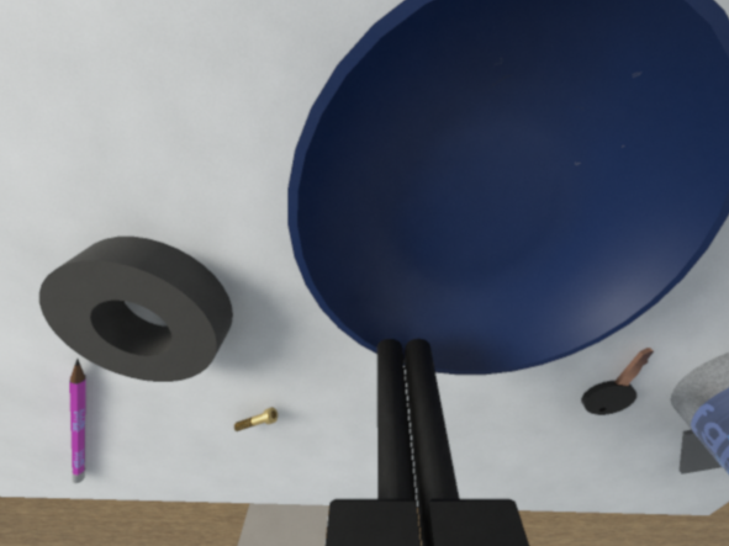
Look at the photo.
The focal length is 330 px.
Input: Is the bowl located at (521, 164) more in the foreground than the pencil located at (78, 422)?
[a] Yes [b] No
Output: a
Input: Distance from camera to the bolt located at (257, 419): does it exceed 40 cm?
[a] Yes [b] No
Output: b
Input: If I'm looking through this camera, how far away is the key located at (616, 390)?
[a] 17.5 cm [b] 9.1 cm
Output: a
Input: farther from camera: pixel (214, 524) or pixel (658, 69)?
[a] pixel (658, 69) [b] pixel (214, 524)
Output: b
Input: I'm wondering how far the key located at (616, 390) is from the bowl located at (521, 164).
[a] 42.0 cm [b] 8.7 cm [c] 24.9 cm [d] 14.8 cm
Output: d
